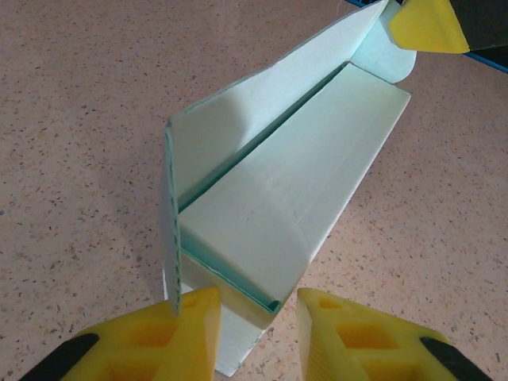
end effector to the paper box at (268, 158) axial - 3.8 cm
